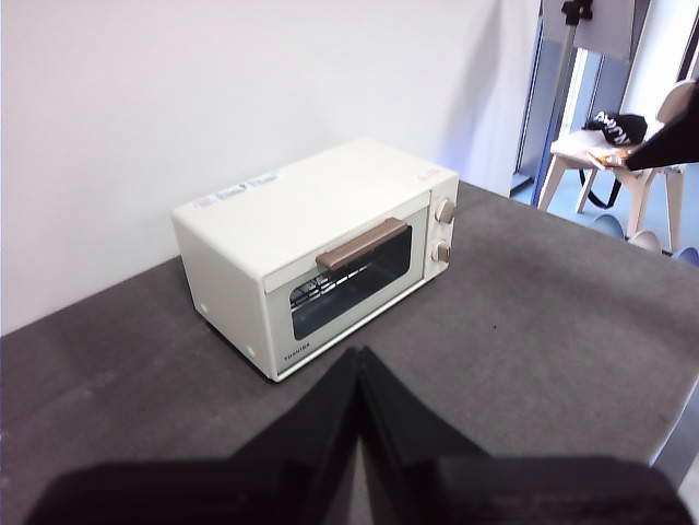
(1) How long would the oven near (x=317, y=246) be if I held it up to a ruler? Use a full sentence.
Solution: Measured end to end, the oven near (x=317, y=246) is approximately 0.41 m.
